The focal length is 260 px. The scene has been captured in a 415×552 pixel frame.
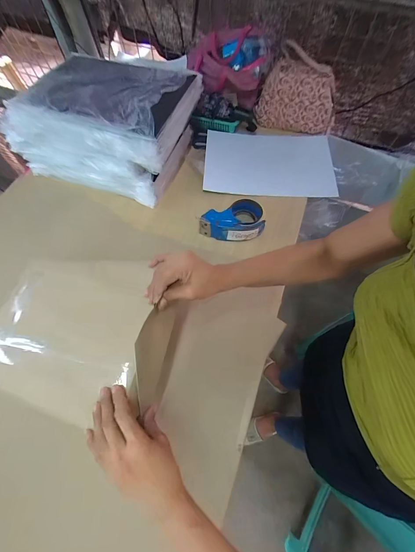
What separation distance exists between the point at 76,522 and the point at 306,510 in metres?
1.103

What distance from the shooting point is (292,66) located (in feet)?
2.750

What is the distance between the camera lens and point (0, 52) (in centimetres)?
121.4

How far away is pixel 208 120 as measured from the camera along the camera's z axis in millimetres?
866

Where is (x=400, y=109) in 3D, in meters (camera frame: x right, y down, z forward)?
(0.666, -0.578, 0.901)

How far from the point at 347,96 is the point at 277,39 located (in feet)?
0.996

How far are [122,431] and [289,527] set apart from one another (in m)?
1.306

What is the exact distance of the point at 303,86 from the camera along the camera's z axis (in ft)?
2.580

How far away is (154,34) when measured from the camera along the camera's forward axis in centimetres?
86.9

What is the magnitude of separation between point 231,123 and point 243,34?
0.263 meters

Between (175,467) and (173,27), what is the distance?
4.058ft

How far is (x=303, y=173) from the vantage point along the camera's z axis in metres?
1.041

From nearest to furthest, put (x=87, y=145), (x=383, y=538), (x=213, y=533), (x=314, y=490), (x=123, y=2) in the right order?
(x=213, y=533) < (x=87, y=145) < (x=383, y=538) < (x=123, y=2) < (x=314, y=490)

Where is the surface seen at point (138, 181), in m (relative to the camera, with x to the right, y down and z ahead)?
(-0.184, -0.252, 0.693)

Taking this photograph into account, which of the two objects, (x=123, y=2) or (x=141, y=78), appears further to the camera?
(x=123, y=2)

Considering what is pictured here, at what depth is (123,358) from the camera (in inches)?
15.89

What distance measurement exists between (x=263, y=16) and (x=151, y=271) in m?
1.082

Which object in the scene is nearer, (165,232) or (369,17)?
(165,232)

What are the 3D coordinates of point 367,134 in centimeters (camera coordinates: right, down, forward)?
(60.0, -53.3, 97.7)

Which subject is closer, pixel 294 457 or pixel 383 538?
pixel 383 538

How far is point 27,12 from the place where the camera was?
35.97 inches

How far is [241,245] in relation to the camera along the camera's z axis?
70.6cm

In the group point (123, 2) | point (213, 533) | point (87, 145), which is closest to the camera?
point (213, 533)
